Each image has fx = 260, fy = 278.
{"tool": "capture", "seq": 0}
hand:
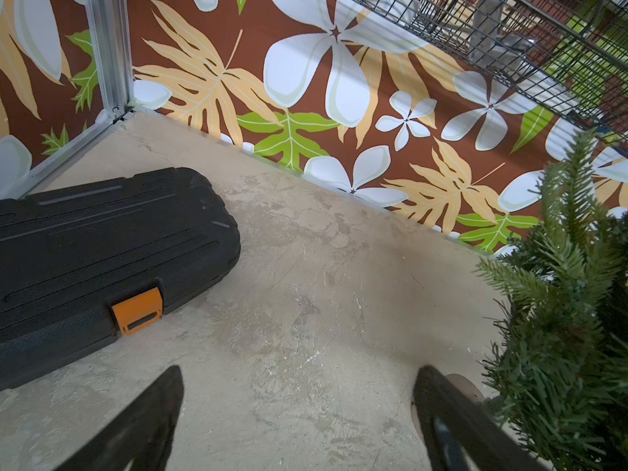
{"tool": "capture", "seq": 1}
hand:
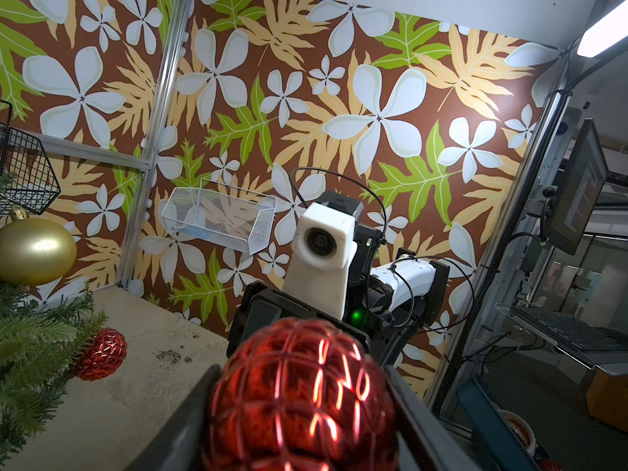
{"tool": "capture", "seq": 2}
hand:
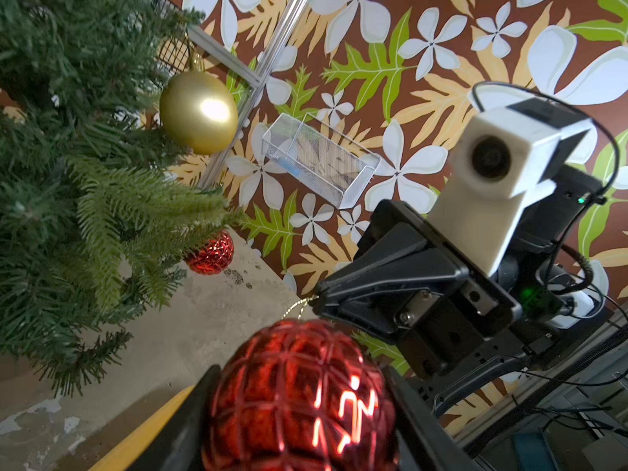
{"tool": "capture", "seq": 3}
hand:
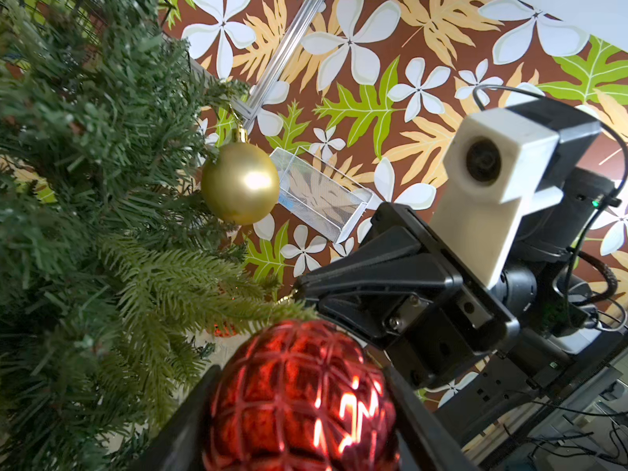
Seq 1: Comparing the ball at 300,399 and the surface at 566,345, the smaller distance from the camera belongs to the ball at 300,399.
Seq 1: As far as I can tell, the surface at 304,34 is 72 cm from the camera.
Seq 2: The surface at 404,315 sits 17 cm from the camera.
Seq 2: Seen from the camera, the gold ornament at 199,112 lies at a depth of 19 cm.
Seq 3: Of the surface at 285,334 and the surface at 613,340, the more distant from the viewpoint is the surface at 613,340.
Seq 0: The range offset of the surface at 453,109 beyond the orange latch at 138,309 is 22 cm.
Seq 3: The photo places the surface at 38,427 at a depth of 13 cm.
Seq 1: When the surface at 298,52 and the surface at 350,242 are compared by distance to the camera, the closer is the surface at 350,242.
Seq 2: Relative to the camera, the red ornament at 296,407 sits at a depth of 6 cm.
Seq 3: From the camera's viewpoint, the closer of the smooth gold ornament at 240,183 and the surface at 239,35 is the smooth gold ornament at 240,183.
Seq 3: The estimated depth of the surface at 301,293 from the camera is 13 cm.
